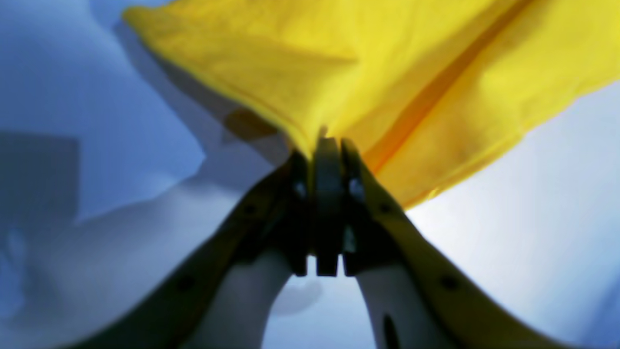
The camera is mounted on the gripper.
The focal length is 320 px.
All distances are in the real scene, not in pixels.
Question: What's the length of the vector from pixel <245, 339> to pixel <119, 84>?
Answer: Approx. 10.4 cm.

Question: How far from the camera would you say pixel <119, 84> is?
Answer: Approx. 12.3 cm.

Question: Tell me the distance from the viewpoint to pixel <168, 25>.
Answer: Approx. 12.0 cm.

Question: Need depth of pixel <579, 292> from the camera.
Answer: Approx. 21.5 cm.

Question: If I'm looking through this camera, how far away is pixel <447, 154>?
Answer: Approx. 15.9 cm.

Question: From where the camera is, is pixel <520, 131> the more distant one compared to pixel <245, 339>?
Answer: Yes.

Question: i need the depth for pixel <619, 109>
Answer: Approx. 19.4 cm.

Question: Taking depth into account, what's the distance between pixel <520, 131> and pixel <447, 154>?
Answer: Approx. 5.1 cm.

